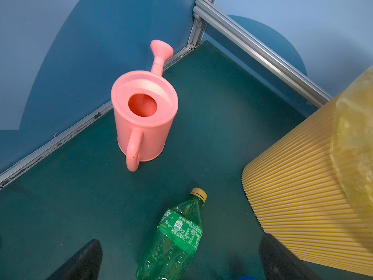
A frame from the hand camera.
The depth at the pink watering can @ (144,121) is twenty centimetres.
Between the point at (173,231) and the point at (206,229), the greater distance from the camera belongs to the point at (206,229).
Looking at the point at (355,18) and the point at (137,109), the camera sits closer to the point at (137,109).
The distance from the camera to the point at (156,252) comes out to twenty-one centimetres.
